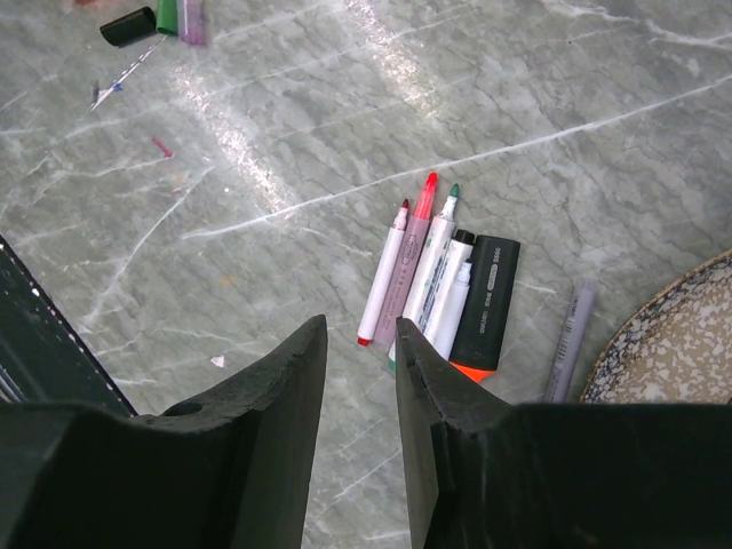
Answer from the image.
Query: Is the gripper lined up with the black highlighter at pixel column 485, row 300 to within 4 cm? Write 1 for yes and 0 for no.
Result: 0
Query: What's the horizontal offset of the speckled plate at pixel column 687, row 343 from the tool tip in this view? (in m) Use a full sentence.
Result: Relative to the jaws, the side-to-side position of the speckled plate at pixel column 687, row 343 is 0.173 m to the right.
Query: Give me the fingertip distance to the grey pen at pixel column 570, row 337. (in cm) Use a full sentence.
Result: The distance separating the grey pen at pixel column 570, row 337 from the fingertips is 14.8 cm.
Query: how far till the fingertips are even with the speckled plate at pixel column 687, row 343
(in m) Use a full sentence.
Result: Along where the gripper points, the separation between its tips and the speckled plate at pixel column 687, row 343 is 0.043 m.
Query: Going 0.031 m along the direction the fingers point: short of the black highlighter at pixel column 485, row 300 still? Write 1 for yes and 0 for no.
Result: 1
